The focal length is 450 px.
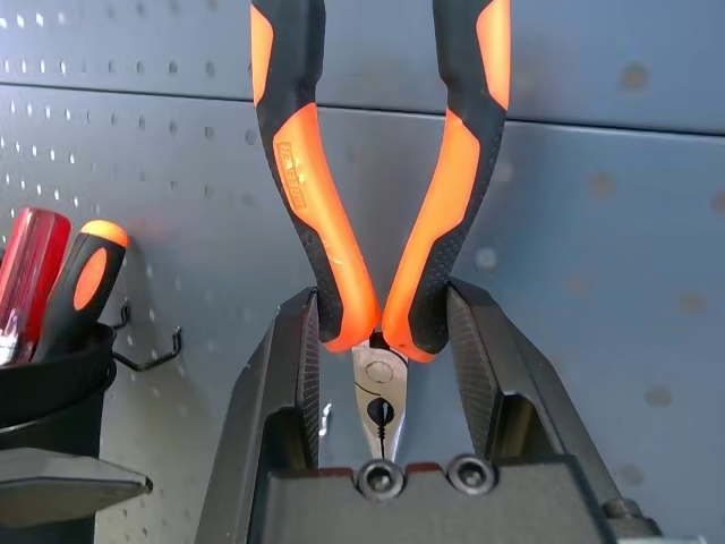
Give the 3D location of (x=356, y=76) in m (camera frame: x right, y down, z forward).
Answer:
(0.000, -0.079, 0.178)

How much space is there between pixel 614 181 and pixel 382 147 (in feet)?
0.271

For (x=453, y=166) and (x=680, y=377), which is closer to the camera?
(x=453, y=166)

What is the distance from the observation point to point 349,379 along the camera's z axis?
0.667 feet

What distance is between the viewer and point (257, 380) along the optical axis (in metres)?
0.086

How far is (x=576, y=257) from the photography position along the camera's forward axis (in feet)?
0.491

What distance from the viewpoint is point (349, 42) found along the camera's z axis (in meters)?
0.178

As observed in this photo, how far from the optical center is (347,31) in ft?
0.585

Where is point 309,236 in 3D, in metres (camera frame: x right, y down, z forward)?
(-0.012, -0.009, 0.113)

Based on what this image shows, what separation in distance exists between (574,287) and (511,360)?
7.8 centimetres

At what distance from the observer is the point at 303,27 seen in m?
0.092

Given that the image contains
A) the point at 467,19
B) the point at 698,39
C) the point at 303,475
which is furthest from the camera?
the point at 698,39

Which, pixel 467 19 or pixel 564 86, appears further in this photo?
pixel 564 86

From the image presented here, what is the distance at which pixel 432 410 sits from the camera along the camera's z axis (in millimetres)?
184

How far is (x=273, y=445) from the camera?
77 millimetres

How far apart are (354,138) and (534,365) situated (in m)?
0.125

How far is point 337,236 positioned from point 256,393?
1.79 inches

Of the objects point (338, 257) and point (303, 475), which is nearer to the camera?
point (303, 475)

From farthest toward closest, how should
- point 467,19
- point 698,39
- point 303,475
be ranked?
point 698,39 > point 467,19 > point 303,475

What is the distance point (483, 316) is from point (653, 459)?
3.91 inches

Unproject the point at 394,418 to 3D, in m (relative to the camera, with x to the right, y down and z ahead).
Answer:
(0.012, 0.045, 0.137)

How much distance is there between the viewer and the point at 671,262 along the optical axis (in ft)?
0.453
